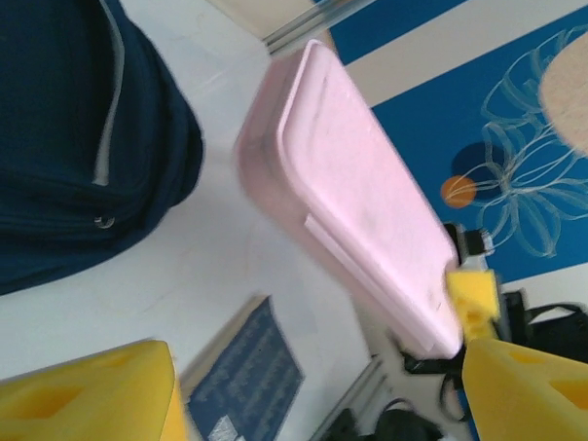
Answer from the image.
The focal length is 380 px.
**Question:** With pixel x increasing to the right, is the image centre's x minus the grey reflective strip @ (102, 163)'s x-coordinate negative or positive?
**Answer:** positive

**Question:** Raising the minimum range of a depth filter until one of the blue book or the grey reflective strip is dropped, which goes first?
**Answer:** the grey reflective strip

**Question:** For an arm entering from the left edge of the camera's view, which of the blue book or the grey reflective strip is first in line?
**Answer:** the grey reflective strip

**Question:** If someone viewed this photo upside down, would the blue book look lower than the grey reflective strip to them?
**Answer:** no

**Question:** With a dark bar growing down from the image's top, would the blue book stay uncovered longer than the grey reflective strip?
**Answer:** yes

